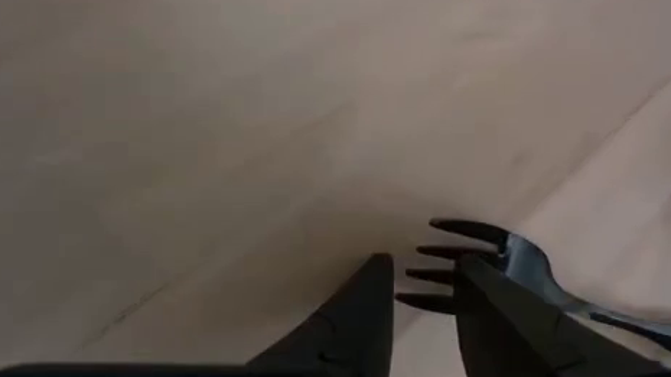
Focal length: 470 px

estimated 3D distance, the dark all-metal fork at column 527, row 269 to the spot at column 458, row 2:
3.2 inches
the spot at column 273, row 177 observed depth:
3.7 inches
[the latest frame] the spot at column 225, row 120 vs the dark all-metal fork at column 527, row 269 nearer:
the spot at column 225, row 120
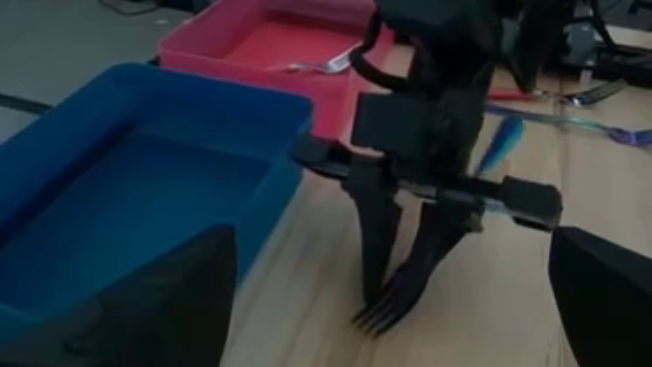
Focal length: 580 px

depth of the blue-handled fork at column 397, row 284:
14.9 inches
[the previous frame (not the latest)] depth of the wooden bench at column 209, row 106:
3.3 inches
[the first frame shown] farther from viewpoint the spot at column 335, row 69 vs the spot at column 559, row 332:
the spot at column 335, row 69
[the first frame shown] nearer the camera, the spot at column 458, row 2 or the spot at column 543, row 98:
the spot at column 458, row 2
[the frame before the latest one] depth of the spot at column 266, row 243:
3.8 inches
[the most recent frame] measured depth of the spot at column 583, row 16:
25.6 inches
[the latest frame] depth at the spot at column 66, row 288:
15.1 inches
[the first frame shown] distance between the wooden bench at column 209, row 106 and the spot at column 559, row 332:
2.7 inches
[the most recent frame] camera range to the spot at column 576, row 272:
3.8 inches
